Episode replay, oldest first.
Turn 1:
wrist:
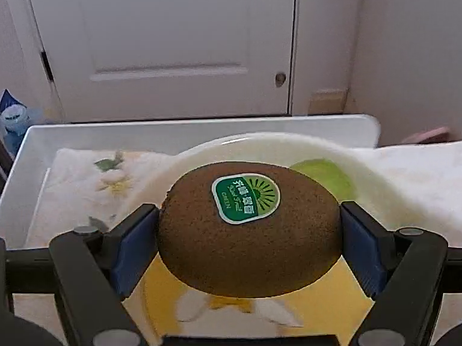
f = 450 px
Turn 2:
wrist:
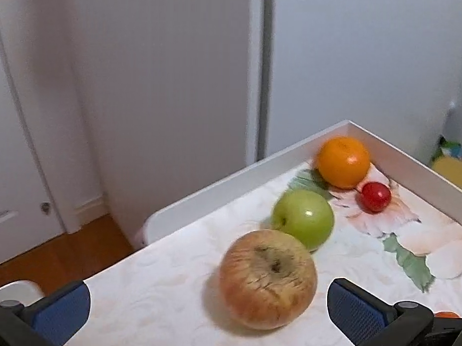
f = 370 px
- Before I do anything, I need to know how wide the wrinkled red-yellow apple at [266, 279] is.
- About 6.8 cm.
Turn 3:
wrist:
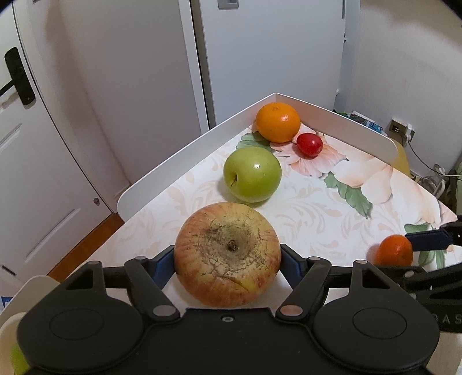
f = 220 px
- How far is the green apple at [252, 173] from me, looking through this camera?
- About 18.1 cm.
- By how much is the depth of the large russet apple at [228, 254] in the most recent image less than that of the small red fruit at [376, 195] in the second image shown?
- 22.9 cm.
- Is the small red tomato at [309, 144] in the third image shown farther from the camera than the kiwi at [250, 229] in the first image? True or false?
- True.
